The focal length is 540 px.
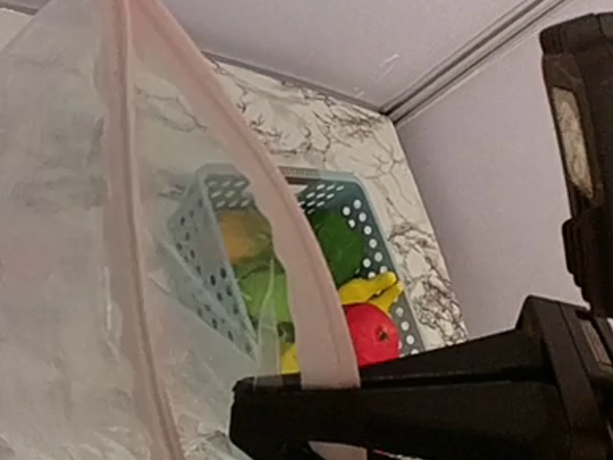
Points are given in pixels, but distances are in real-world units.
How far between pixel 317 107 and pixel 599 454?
675 mm

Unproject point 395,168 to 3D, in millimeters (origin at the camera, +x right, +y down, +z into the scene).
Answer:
(134, -92, 798)

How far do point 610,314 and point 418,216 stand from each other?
706 millimetres

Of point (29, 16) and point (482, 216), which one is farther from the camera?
point (482, 216)

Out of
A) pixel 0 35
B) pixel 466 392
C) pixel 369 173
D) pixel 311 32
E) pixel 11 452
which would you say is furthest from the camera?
pixel 369 173

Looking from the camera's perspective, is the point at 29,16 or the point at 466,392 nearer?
the point at 466,392

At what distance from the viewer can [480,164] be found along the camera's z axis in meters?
0.783

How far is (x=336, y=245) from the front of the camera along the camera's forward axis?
50.5 centimetres

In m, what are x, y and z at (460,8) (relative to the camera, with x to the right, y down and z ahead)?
(0.222, -0.313, 0.700)

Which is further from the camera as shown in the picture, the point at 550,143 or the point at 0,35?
the point at 550,143

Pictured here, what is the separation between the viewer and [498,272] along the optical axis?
74.8 centimetres

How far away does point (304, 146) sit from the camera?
2.176 ft

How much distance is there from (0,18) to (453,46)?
62.9 cm

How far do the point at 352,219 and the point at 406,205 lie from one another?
232 millimetres

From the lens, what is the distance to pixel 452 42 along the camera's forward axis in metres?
0.767

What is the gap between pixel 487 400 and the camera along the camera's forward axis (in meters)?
0.109

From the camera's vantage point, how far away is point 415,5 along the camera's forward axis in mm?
675

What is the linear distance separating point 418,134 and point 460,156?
87mm

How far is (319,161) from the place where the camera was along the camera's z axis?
0.673 m

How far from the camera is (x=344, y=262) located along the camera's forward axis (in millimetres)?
507

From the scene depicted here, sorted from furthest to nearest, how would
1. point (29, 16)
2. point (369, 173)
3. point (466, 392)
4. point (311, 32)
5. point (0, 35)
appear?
point (369, 173)
point (311, 32)
point (29, 16)
point (0, 35)
point (466, 392)

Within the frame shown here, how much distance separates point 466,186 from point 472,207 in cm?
3.4

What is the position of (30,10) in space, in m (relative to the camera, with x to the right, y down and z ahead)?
(-0.284, -0.235, 0.479)
